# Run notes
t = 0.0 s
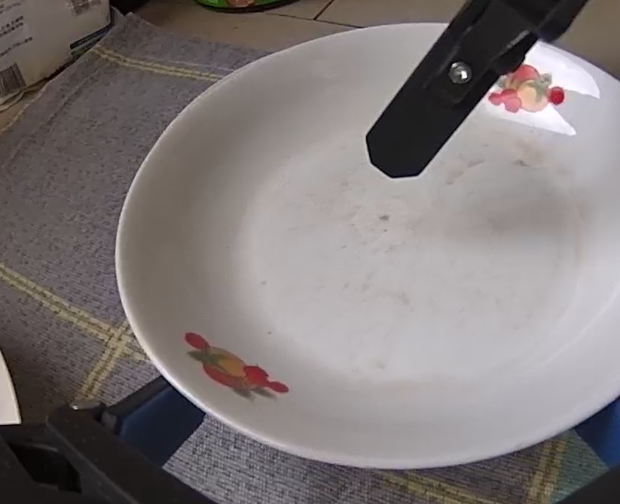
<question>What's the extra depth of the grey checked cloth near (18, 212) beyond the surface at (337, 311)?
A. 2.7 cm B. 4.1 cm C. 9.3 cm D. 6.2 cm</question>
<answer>C.</answer>
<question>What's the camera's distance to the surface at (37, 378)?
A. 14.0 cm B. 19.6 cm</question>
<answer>B.</answer>
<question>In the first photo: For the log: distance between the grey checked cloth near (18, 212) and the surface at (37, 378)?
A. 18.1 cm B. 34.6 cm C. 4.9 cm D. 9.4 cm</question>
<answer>D.</answer>
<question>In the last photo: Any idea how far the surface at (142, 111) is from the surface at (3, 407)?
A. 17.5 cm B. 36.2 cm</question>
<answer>A.</answer>
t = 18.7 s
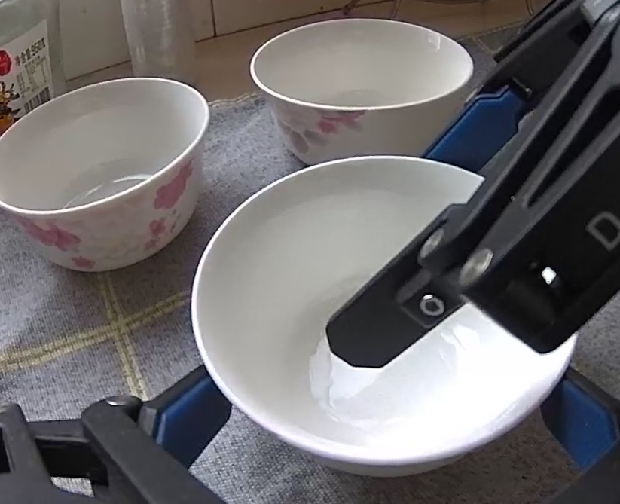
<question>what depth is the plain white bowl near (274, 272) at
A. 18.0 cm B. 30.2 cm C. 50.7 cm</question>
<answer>A.</answer>
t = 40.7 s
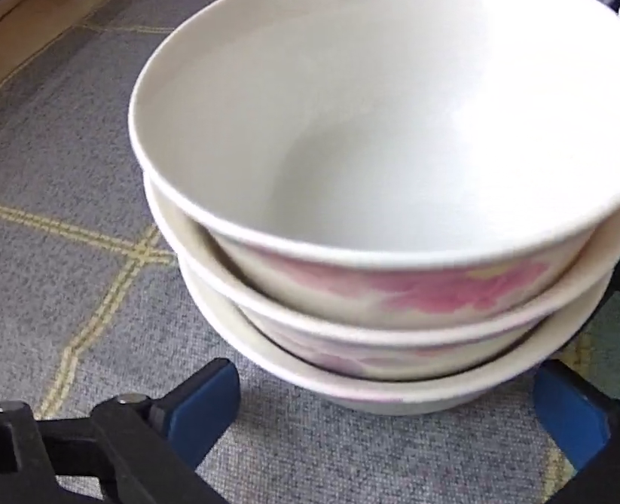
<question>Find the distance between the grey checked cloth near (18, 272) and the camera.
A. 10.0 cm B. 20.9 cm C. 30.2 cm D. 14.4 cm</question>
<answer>B.</answer>
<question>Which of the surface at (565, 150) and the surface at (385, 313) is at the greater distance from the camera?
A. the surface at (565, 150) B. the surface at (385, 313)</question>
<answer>A.</answer>
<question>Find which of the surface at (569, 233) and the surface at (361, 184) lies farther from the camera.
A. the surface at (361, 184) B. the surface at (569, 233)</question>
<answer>A.</answer>
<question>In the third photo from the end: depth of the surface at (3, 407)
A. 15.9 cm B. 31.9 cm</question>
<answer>A.</answer>
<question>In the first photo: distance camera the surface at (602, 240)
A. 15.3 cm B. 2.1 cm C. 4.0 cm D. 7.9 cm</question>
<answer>A.</answer>
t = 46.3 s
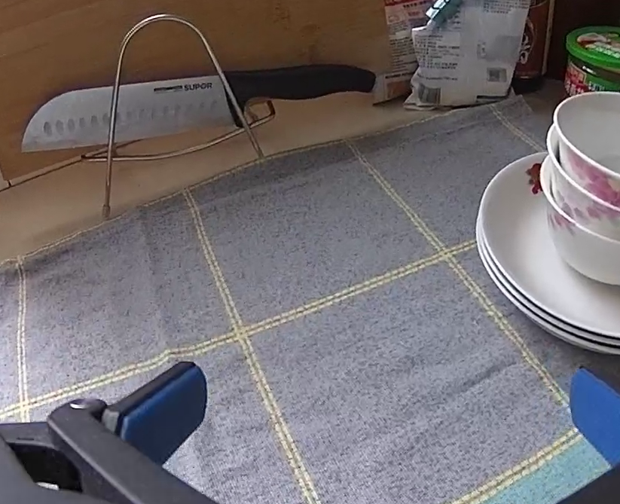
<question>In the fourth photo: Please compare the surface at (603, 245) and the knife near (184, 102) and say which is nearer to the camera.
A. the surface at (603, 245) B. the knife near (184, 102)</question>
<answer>A.</answer>
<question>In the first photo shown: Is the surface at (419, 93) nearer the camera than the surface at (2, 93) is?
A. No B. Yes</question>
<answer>B.</answer>
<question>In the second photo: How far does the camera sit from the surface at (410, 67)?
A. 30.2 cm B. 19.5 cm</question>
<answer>A.</answer>
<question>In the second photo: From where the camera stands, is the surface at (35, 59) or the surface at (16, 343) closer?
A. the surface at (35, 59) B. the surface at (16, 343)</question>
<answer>B.</answer>
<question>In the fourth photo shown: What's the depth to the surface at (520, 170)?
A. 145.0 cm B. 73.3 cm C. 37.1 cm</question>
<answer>C.</answer>
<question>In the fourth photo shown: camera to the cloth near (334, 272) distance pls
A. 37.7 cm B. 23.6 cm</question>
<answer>A.</answer>
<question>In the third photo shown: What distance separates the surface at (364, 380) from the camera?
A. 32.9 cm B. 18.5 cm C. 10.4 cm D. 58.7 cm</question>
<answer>C.</answer>
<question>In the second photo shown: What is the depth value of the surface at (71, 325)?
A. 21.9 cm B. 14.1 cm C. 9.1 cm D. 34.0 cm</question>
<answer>A.</answer>
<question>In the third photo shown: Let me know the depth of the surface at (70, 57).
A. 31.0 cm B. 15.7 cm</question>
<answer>A.</answer>
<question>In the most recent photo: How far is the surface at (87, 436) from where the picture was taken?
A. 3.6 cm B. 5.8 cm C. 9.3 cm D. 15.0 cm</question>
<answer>C.</answer>
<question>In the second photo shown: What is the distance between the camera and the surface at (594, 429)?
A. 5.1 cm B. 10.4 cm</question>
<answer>B.</answer>
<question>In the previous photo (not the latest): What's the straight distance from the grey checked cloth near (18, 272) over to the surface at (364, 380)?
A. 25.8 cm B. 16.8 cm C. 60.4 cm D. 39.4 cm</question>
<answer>B.</answer>
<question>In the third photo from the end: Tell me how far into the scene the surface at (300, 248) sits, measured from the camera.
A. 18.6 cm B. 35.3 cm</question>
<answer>A.</answer>
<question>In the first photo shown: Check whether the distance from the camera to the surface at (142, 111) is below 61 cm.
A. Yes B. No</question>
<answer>A.</answer>
